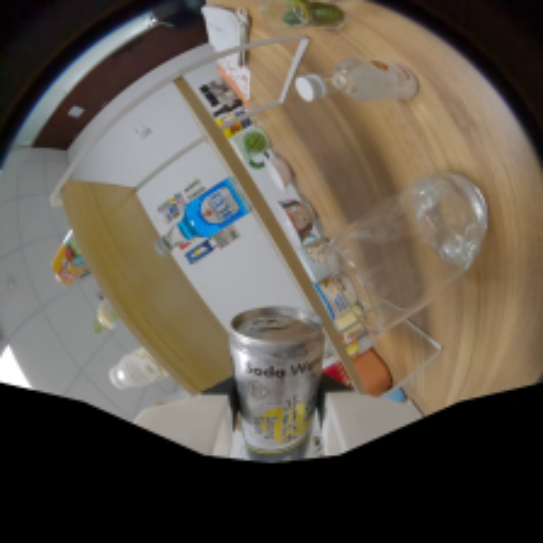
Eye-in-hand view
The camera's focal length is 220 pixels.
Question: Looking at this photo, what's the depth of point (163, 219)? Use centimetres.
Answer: 182.3 cm

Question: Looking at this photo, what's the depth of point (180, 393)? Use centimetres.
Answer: 176.8 cm

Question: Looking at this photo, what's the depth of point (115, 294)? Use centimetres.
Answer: 16.7 cm

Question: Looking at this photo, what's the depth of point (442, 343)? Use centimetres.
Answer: 23.9 cm

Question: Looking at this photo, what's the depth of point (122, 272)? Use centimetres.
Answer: 19.4 cm

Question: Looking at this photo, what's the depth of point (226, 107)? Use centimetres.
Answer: 47.8 cm

